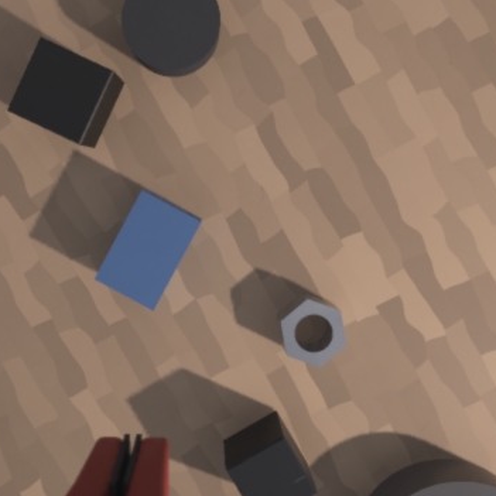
Input: Left or right of the gripper: the nut?
Output: Right for the nut.
Input: What lateral offset do the fingertips have to make up to be aligned with the block at x=67, y=93?
Output: For the block at x=67, y=93: 5.4 cm to the left.
Input: Is the roll of tape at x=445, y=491 leftward or rightward of the gripper?
Output: right
Input: Aligning with the block at x=267, y=468. Lateral correction? Vertical correction?
Output: That's 4.4 cm to the right and 9.4 cm down.
Input: Would the hand remain short of the cylinder following a 15 cm forward move along its axis? True or false?
Output: true
Input: how much to nudge the hand left or right for the surface at x=363, y=294
Output: Close to 10.0 cm to the right.
Input: Am I, at my fingertips, closer than 20 cm to the surface at x=21, y=349? True or false?
Output: false
